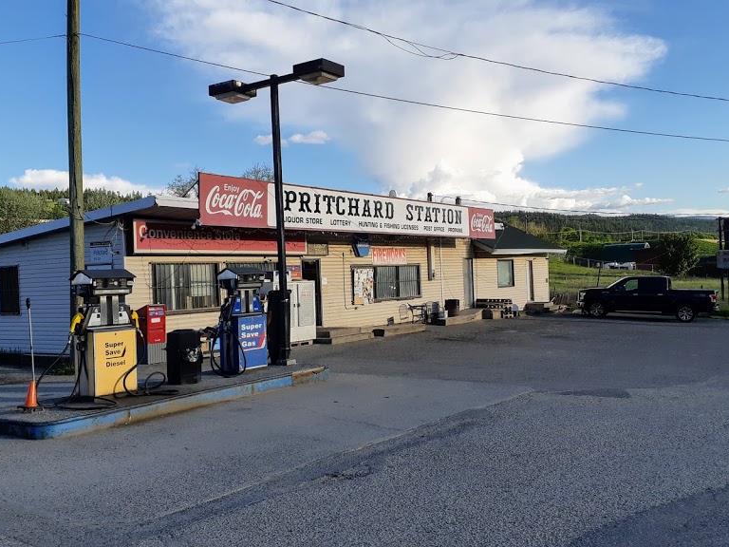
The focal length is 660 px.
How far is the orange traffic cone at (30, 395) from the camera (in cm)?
853.9
